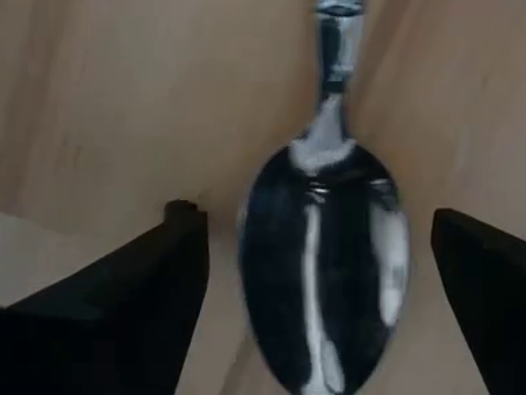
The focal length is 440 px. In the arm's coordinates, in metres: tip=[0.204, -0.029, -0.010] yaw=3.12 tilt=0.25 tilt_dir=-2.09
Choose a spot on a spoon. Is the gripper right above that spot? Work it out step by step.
Spoon: pixel (322, 225)
Where the gripper would land: (331, 231)
Offset right in the image ≈ -0.003 m
Offset up in the image ≈ 0.003 m
Image right, in the arm's axes = (cos(yaw), sin(yaw)) = (cos(3.12), sin(3.12)) = (-1.000, 0.022)
Image up, in the arm's axes = (-sin(yaw), cos(yaw)) = (-0.022, -1.000)
Move = offset right × image right + offset up × image up = -0.003 × (-1.000, 0.022) + 0.003 × (-0.022, -1.000) = (0.003, -0.003) m
Goal = tip + move = (0.204, -0.029) + (0.003, -0.003) = (0.207, -0.032) m
Distance to move = √(0.003² + (-0.003)²) = 0.004 m
Lined up (within 0.02 m)? 0.004 < 0.02, so yes
